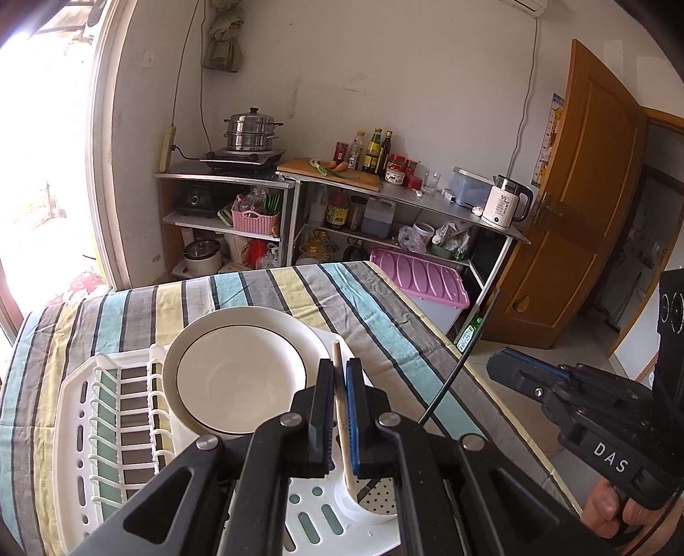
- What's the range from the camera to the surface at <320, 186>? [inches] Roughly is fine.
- 54 in
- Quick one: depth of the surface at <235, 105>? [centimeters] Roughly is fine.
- 126 cm
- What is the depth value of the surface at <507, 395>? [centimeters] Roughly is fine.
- 120 cm
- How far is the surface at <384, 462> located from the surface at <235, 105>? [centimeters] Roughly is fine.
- 174 cm
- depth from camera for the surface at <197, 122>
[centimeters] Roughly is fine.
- 119 cm
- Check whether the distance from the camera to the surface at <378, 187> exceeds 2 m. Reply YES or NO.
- NO
